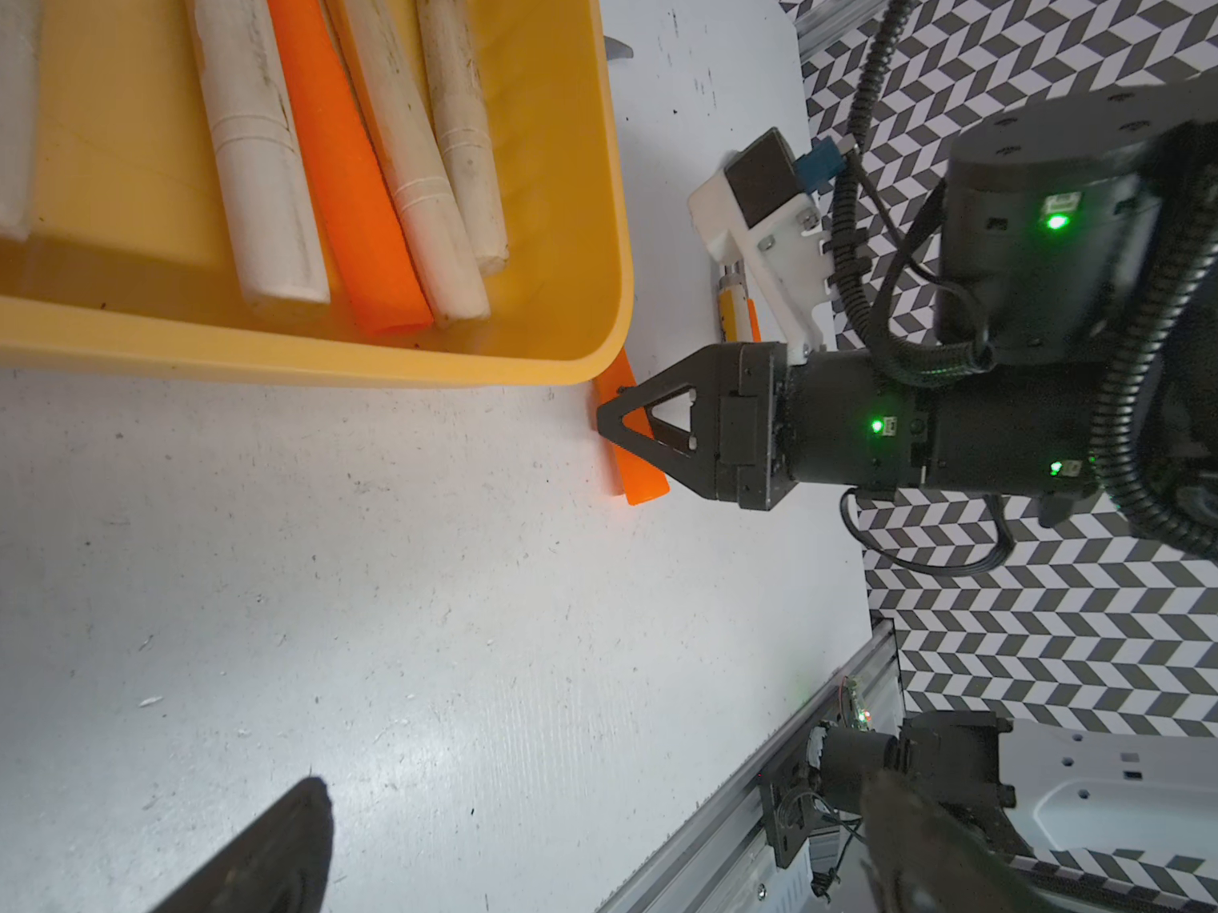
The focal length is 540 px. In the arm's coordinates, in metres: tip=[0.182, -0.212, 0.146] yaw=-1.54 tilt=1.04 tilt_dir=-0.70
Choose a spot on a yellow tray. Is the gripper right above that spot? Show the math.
Yellow tray: at (42, 316)
Going straight down, the gripper lands at: (272, 700)
Error right in the image ≈ -0.073 m
Error up in the image ≈ 0.073 m
Image right, in the arm's axes = (cos(yaw), sin(yaw)) = (cos(-1.54), sin(-1.54)) = (0.031, -1.000)
Image up, in the arm's axes = (-sin(yaw), cos(yaw)) = (1.000, 0.031)
Move = error right × image right + error up × image up = -0.073 × (0.031, -1.000) + 0.073 × (1.000, 0.031) = (0.071, 0.075) m
Goal = tip + move = (0.182, -0.212) + (0.071, 0.075) = (0.253, -0.137) m
Distance to move = √(0.071² + 0.075²) = 0.103 m
Lined up (within 0.02 m)? 0.103 ≥ 0.02, so no
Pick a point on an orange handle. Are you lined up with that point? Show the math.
Orange handle: at (352, 202)
Going straight down, the gripper lands at: (272, 700)
Error right in the image ≈ 0.001 m
Error up in the image ≈ 0.163 m
Image right, in the arm's axes = (cos(yaw), sin(yaw)) = (cos(-1.54), sin(-1.54)) = (0.031, -1.000)
Image up, in the arm's axes = (-sin(yaw), cos(yaw)) = (1.000, 0.031)
Move = error right × image right + error up × image up = 0.001 × (0.031, -1.000) + 0.163 × (1.000, 0.031) = (0.163, 0.004) m
Goal = tip + move = (0.182, -0.212) + (0.163, 0.004) = (0.345, -0.208) m
Distance to move = √(0.163² + 0.004²) = 0.163 m
Lined up (within 0.02 m)? 0.163 ≥ 0.02, so no
